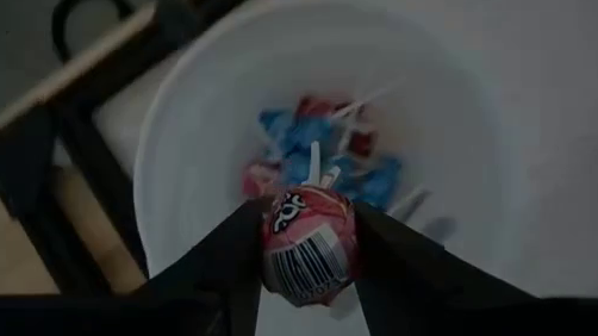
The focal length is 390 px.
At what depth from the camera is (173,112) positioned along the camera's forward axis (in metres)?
0.157

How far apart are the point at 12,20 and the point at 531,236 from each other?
59.87 inches

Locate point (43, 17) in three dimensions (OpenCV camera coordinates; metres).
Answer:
(-0.829, -0.489, 1.176)

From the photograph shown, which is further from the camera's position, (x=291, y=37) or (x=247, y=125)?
(x=247, y=125)

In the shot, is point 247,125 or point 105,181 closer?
point 247,125

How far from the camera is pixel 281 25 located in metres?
0.167

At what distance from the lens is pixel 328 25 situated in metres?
0.172

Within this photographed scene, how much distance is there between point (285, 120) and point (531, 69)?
0.168 metres

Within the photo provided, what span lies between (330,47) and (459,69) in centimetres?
6.2

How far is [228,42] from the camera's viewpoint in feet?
0.521

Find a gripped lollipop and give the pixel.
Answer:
(307, 247)

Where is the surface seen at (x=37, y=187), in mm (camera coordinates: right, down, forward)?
(-178, 14, 252)

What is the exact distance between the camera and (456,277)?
67 mm

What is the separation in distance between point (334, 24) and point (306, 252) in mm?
120

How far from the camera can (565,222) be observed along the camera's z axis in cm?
25.7

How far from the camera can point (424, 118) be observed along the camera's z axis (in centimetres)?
26.4

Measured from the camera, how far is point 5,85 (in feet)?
3.857

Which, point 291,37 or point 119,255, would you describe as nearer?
point 291,37
